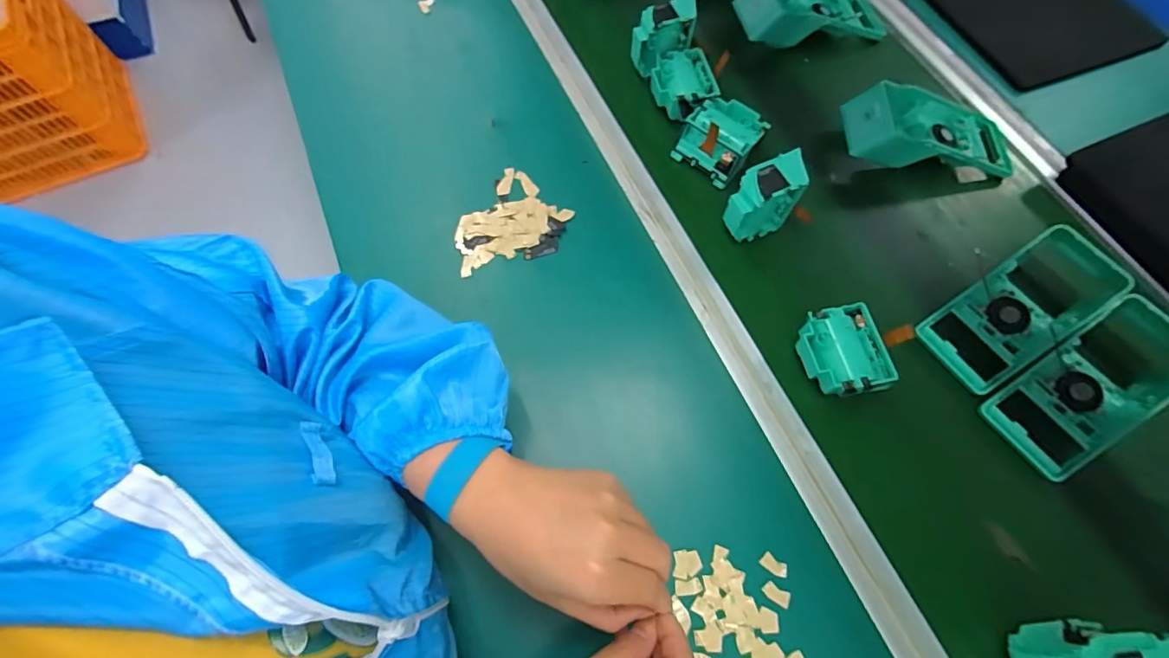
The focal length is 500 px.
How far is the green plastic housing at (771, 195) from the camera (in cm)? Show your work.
Edge pixels: (722, 217), (809, 179)
Physical size ≈ 9.4 cm
Size in the image = √((809 - 722)² + (217 - 179)²) = 95 px
Depth = focal length × physical size / size in the image = 500 × 9.4 / 95 = 49.5 cm
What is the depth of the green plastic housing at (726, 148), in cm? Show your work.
Edge pixels: (738, 101), (691, 165)
Physical size ≈ 8.7 cm
Size in the image = √((738 - 691)² + (165 - 101)²) = 79 px
Depth = focal length × physical size / size in the image = 500 × 8.7 / 79 = 55.1 cm
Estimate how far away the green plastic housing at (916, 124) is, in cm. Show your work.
Edge pixels: (841, 122), (1003, 136)
Physical size ≈ 18.1 cm
Size in the image = √((1003 - 841)² + (136 - 122)²) = 163 px
Depth = focal length × physical size / size in the image = 500 × 18.1 / 163 = 55.5 cm
